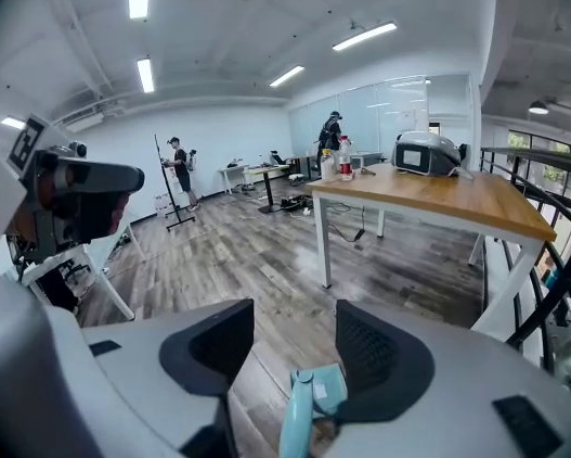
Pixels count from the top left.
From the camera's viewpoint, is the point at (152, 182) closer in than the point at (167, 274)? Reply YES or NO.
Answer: NO
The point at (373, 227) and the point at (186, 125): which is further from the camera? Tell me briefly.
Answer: I think the point at (186, 125).
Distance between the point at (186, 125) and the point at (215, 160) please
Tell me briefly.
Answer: Just about 132 centimeters.
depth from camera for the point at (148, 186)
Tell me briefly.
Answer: Its depth is about 376 centimeters.
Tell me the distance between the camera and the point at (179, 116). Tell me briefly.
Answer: Around 362 centimeters.
